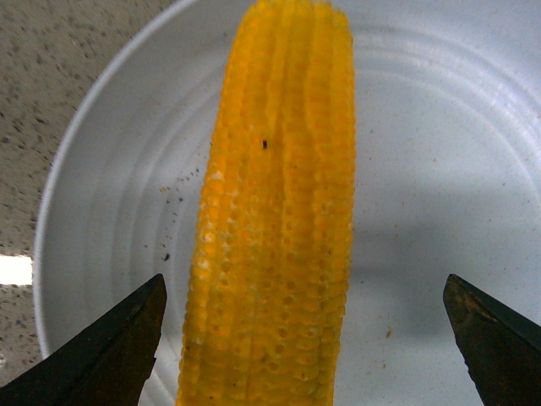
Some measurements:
The plate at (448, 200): nearer than 1 inch to the end effector's fingertips?
no
